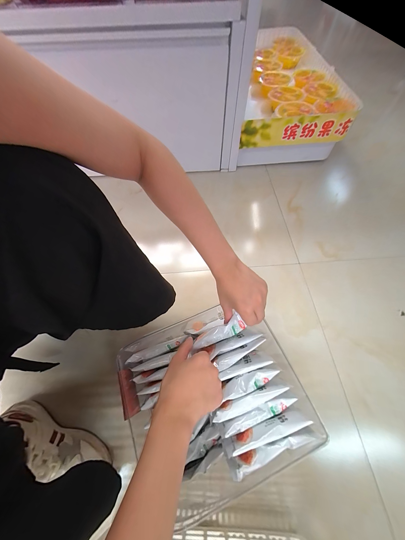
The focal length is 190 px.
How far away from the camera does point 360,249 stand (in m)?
0.580

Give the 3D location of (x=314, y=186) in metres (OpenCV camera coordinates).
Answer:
(0.479, -0.359, 0.806)

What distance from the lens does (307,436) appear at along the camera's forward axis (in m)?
0.286

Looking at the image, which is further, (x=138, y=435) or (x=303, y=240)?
(x=303, y=240)

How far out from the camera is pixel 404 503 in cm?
33.7

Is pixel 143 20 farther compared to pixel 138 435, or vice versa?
pixel 143 20

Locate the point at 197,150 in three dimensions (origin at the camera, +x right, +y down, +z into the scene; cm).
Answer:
(-2.2, -51.3, 80.6)

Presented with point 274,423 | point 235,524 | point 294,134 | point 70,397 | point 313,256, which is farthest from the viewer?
point 294,134

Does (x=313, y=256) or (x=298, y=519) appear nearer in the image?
(x=298, y=519)

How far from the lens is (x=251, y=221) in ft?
2.068

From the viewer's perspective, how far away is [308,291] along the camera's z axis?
527mm

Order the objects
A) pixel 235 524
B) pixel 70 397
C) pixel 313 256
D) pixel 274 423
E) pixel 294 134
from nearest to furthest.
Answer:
1. pixel 274 423
2. pixel 235 524
3. pixel 70 397
4. pixel 313 256
5. pixel 294 134

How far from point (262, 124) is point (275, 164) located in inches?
7.00

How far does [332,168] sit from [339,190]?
101 millimetres

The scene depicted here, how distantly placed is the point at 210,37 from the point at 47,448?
916 millimetres

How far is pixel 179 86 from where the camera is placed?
54.3 centimetres

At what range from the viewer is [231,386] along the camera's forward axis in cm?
31.9

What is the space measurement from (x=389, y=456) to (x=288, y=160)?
2.838 feet

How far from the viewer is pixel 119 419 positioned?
15.90 inches

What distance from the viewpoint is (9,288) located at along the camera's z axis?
29.8 centimetres

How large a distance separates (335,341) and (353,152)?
79.3cm

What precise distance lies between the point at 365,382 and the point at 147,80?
3.191ft

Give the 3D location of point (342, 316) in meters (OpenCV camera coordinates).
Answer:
(0.369, 0.124, 0.497)
